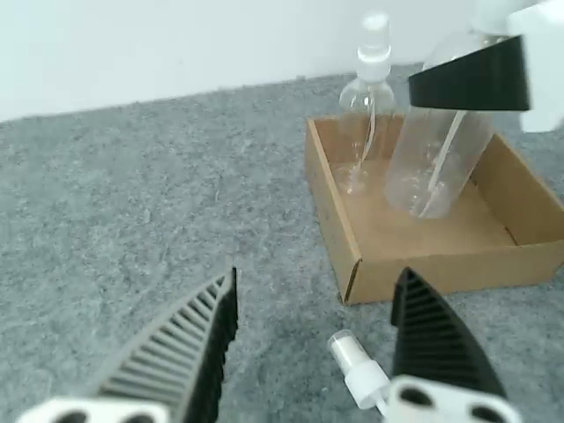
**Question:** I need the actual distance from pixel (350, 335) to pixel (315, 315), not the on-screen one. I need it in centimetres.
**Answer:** Roughly 2.9 centimetres in a straight line.

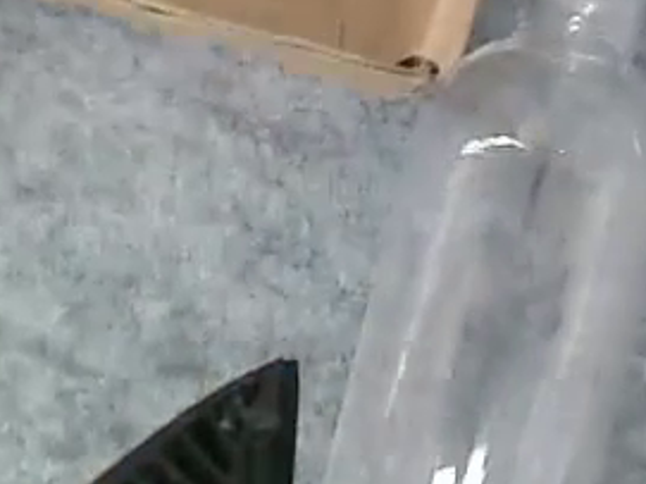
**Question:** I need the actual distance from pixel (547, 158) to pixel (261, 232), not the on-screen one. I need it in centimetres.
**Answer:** Roughly 5.2 centimetres in a straight line.

